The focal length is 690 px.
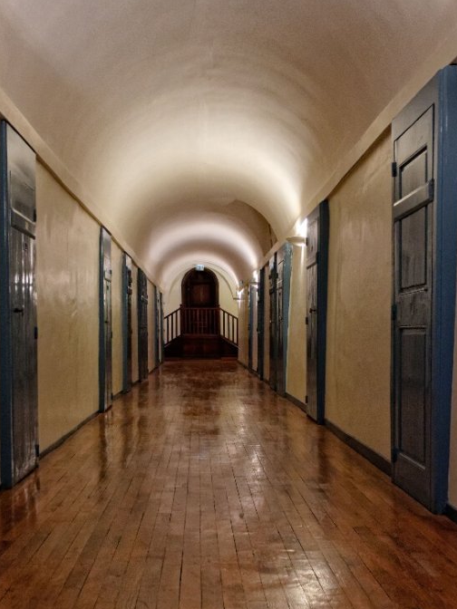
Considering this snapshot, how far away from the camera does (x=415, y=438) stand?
189 inches

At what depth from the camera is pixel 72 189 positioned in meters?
7.64

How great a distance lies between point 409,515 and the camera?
14.3 ft

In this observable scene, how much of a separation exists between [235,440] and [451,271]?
3654 millimetres

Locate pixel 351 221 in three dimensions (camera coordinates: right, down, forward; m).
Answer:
(1.27, -0.85, 7.36)

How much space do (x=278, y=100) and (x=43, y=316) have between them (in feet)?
11.9

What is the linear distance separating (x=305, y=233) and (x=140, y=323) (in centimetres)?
652

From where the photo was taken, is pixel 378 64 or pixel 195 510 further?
pixel 378 64

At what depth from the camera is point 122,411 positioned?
998 cm

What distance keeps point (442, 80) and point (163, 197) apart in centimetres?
950

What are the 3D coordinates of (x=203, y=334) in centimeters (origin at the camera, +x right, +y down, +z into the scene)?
(-110, 136, 2985)

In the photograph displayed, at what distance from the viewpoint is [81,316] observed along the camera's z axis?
8.42 metres

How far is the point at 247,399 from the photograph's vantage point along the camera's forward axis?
11.8m

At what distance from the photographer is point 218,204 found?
51.8 ft

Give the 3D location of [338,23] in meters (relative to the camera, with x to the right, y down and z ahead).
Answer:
(0.83, -2.14, 5.51)

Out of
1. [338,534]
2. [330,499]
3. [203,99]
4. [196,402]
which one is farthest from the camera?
[196,402]

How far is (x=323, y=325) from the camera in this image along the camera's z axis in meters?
8.59

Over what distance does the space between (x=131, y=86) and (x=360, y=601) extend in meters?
5.65

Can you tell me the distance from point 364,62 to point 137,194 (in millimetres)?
6601

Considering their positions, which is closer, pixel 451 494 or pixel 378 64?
pixel 451 494

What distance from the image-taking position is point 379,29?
5175 millimetres

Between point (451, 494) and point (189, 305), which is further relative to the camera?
point (189, 305)

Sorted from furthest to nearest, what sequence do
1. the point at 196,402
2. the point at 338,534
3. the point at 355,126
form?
the point at 196,402 > the point at 355,126 > the point at 338,534
